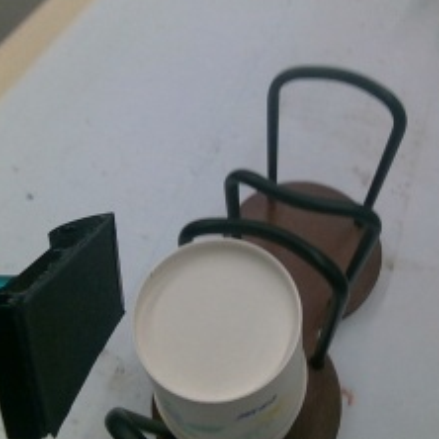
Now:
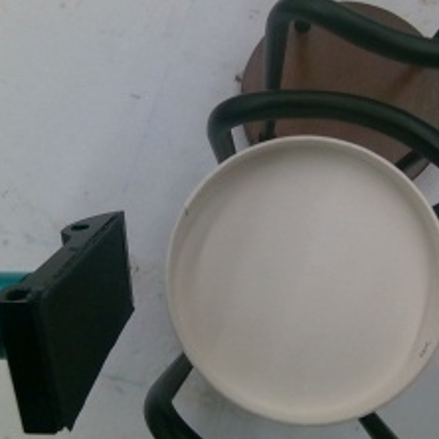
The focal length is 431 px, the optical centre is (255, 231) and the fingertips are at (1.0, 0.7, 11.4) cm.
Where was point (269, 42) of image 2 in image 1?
[228, 197]
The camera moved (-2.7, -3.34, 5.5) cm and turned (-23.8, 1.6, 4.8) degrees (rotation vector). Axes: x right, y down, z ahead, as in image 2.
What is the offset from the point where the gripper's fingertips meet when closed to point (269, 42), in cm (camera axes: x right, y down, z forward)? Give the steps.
Same point in image 1: (228, 197)
Lens distortion: small
Corrected for the turn = (228, 197) rotated by (23.8, -1.6, -4.8) degrees = (200, 2)
Parallax in x = 200 - 269 = -69 px
Pixels from centre = 200 - 255 = -55 px
Depth = (focal length × move right - pixels from centre × move ahead) / parallax = (431 × (-2.7) - (-55) × 5.5) / (-69) = (-1163.7 - (-302.5)) / (-69) = -861.2 / (-69) = 12.5 cm
Right of the camera = (x - centre x) × depth / focal length = (269 - 255) × 12.5 / 431 = 0.4 cm
Down from the camera = (y - centre y) × depth / focal length = (42 - 231) × 12.5 / 431 = -5.5 cm
Offset = (right, down, depth) - fingertips = (0.4, -5.5, 12.5) - (1.0, 0.7, 11.4) = (-0.6, -6.2, 1.1) cm
Between the fingers? no
